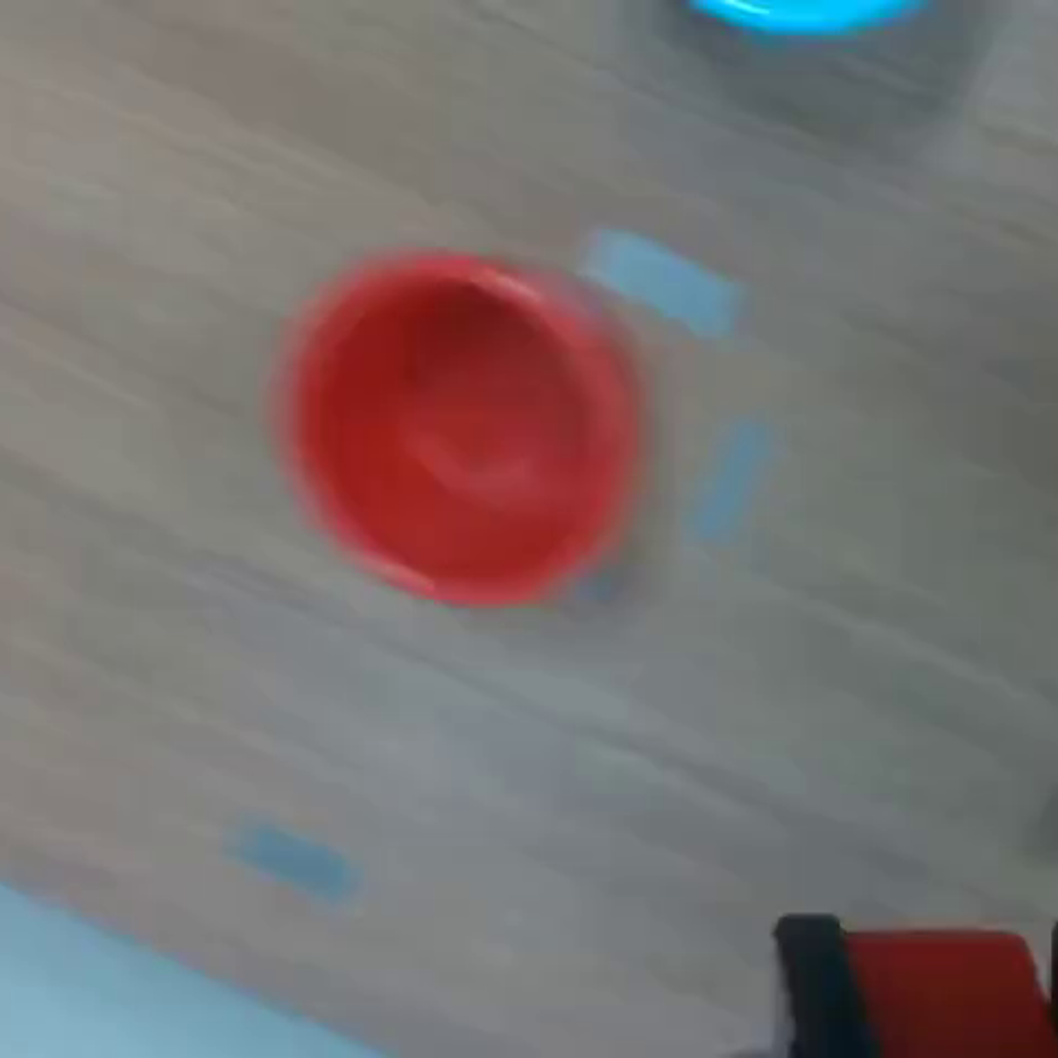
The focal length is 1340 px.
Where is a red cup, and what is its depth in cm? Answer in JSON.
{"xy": [463, 417], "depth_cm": 42.7}
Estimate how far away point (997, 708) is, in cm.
43.7
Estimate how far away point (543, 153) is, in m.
0.405
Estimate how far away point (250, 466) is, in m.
0.452
